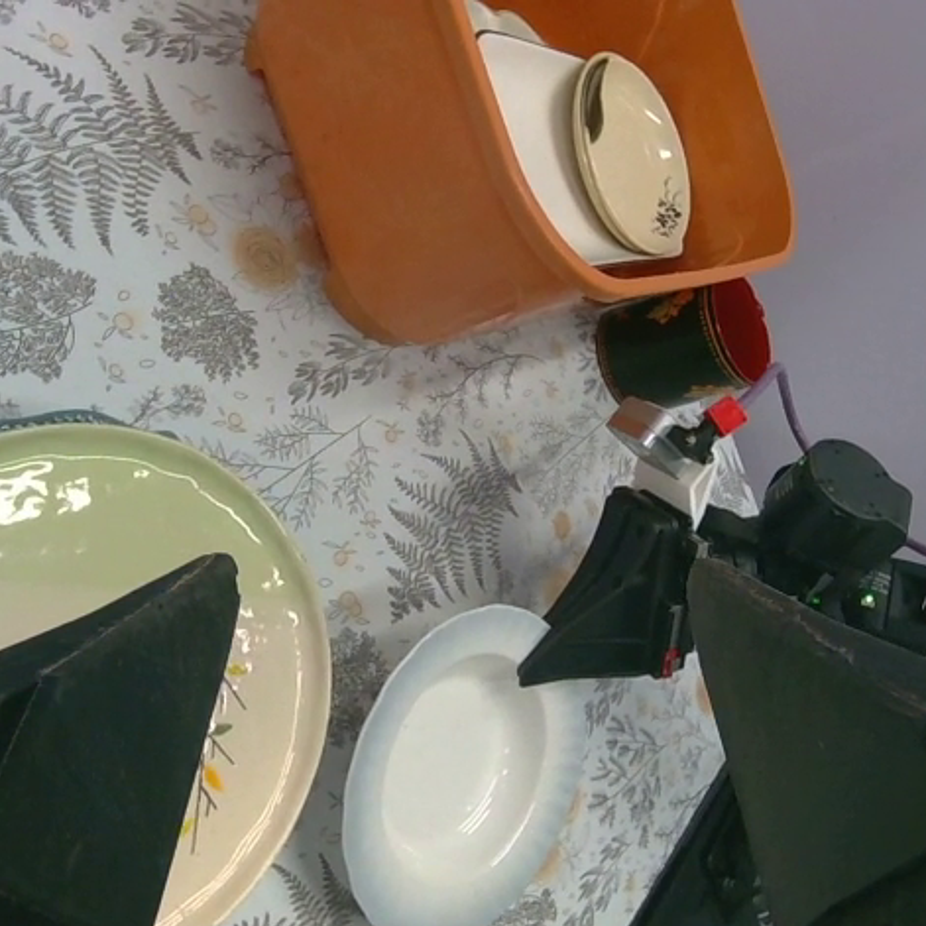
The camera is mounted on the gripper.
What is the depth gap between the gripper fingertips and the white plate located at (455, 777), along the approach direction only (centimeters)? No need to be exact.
7 cm
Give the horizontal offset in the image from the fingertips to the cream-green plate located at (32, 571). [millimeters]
159 mm to the left
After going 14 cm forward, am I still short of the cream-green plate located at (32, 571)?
no
